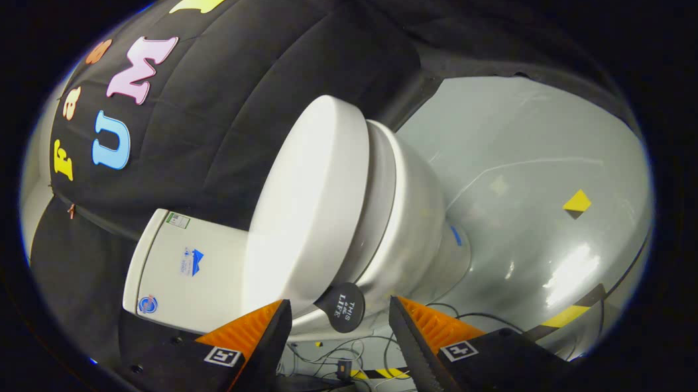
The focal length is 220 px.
Input: Need depth of the white cistern @ x=188, y=273 from the camera.
Output: Around 36.4 cm.
Input: Tell me the distance from the viewpoint to the black cloth wall @ x=228, y=91.
Output: That's 59.5 cm.
Input: For this image, determine the depth of the surface at x=477, y=90.
Output: I'd say 60.2 cm.
Input: What is the distance between the camera and the surface at x=205, y=173?
Output: Approximately 76.3 cm.
